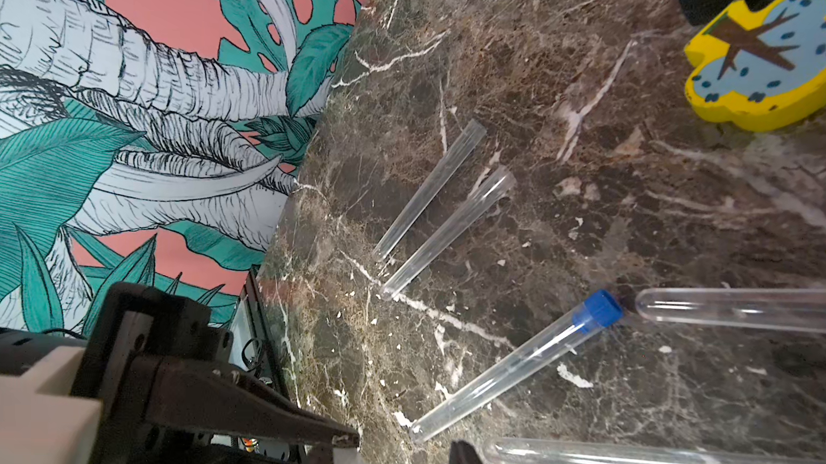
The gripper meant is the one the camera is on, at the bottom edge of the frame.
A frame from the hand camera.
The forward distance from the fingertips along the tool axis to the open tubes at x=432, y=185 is 9.7 inches.
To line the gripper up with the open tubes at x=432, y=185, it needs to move 1.5 inches right.
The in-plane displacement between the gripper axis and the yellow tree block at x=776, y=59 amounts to 6.1 inches right and 3.5 inches up.
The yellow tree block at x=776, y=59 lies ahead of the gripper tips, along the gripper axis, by 3.9 inches.
